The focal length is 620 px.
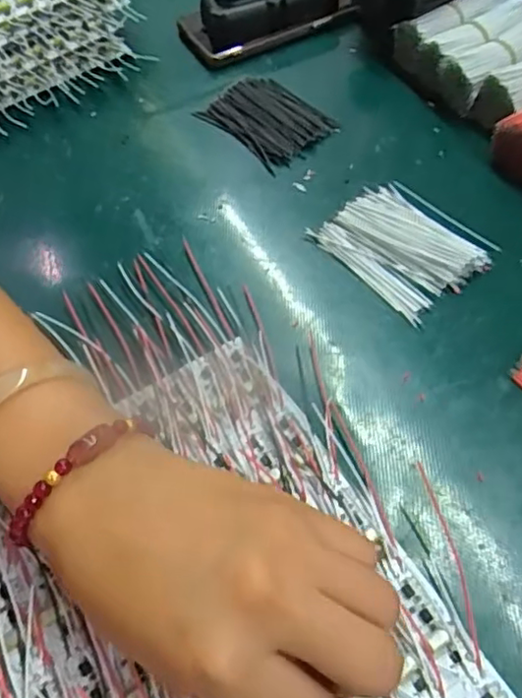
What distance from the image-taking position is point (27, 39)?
18.51 inches

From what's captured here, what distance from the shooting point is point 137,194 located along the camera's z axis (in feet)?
1.362

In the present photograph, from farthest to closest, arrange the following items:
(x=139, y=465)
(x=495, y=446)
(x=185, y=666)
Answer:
1. (x=495, y=446)
2. (x=139, y=465)
3. (x=185, y=666)

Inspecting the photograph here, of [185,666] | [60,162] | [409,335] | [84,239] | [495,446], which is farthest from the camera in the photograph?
[60,162]

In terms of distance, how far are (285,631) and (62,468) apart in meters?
0.093

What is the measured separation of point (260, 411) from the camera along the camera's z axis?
310mm

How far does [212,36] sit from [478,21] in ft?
0.682

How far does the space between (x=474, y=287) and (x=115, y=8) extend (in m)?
0.355

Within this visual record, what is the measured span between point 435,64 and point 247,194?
161 mm

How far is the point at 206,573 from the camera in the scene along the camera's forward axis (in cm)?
18.8

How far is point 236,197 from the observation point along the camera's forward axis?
406 mm

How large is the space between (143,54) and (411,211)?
26.7 cm

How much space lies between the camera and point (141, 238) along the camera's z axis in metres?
0.393

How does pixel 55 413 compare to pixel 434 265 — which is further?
pixel 434 265

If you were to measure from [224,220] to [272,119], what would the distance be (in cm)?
9.3

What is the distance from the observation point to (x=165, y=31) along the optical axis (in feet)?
1.653

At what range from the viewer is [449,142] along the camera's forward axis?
414 mm

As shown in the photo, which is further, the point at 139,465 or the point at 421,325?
the point at 421,325

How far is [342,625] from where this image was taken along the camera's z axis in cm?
19.0

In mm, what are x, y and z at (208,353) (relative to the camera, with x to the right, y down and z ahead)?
(-28, 2, 331)

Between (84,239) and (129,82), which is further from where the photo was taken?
(129,82)

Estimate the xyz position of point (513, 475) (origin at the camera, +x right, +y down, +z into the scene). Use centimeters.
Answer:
(11.5, 5.7, 28.5)

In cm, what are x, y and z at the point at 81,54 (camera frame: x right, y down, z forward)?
(-14.2, -23.2, 48.5)
